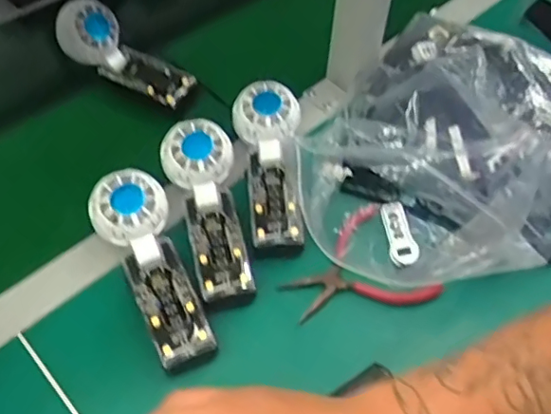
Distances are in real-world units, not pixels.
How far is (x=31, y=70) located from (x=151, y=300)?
51.8 centimetres

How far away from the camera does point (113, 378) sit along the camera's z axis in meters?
0.409

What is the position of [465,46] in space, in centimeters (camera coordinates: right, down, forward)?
(19.7, -16.8, 59.3)

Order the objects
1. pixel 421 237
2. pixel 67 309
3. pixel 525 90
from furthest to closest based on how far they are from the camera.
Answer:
pixel 525 90, pixel 421 237, pixel 67 309

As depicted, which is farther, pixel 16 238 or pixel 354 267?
pixel 16 238

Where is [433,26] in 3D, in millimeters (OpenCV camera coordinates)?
(180, -207, 648)

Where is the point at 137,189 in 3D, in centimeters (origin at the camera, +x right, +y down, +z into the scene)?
(-11.3, -1.4, 44.5)

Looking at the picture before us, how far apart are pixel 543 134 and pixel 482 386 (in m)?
0.286

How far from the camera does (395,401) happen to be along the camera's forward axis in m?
0.319

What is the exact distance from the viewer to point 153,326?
407 mm

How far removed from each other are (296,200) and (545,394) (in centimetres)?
23.5

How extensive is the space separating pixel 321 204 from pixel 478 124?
16.4cm

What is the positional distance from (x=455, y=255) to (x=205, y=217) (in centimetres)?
21.4

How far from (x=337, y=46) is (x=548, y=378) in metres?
0.387

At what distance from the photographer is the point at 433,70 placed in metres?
0.525

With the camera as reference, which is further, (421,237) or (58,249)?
(58,249)

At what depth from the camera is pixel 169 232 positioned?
464mm

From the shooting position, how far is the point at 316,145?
47.7 cm

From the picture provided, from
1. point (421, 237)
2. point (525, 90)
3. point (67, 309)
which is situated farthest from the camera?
point (525, 90)

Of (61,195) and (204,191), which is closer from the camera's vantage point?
(204,191)

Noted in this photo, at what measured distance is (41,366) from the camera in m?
0.410

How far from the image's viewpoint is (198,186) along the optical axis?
1.585 ft

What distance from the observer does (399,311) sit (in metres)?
0.453
